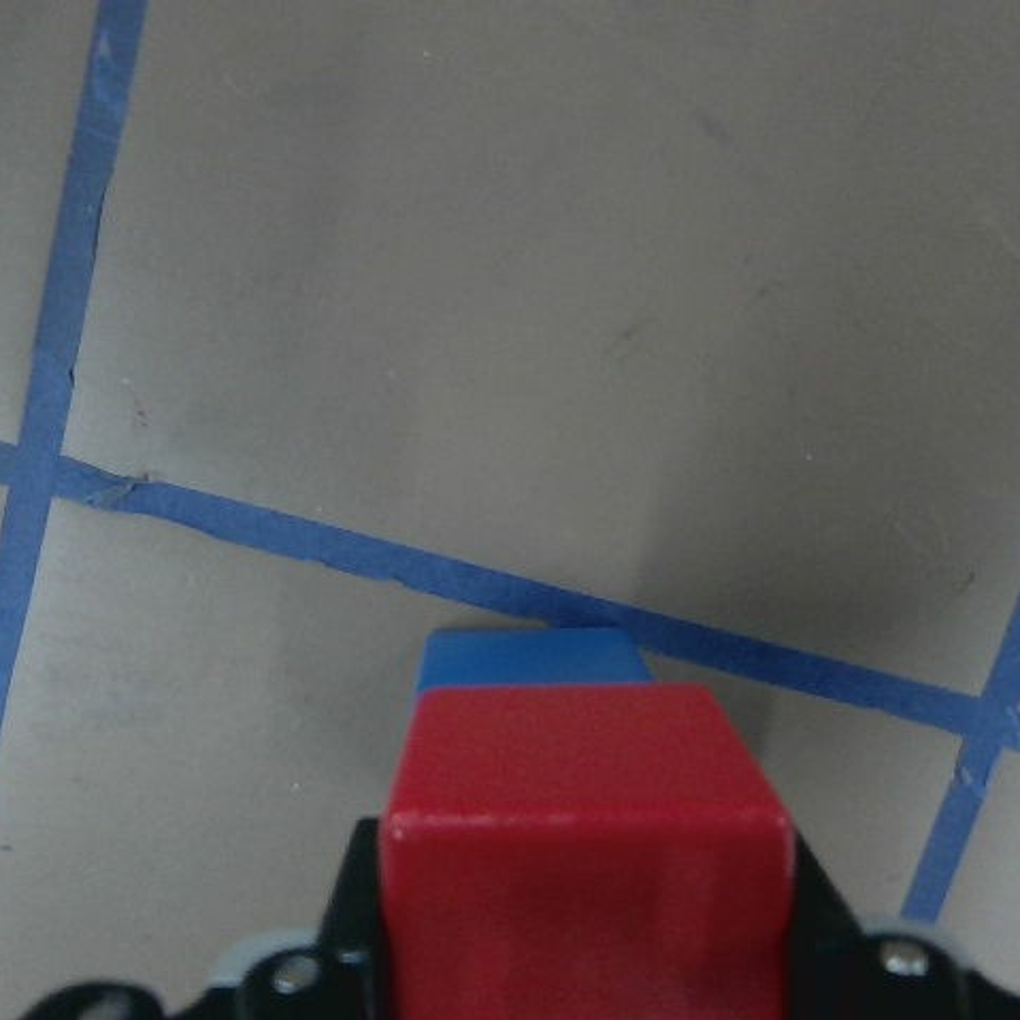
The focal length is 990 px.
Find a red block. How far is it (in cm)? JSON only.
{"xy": [588, 840], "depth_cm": 12.2}
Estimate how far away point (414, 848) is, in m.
0.123
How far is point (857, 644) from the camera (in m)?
0.239
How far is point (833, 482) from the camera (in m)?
0.232
